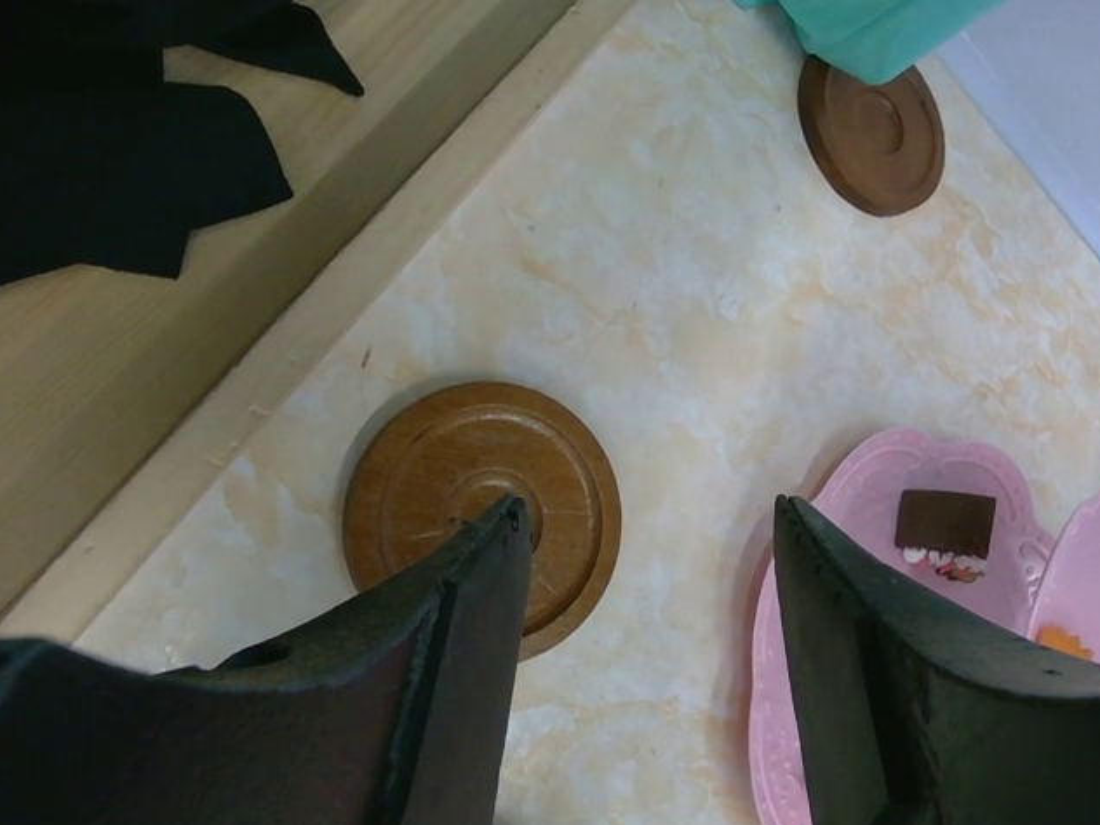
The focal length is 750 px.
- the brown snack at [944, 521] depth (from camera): 39.0 cm
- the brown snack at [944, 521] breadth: 3.2 cm
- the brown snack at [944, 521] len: 4.7 cm
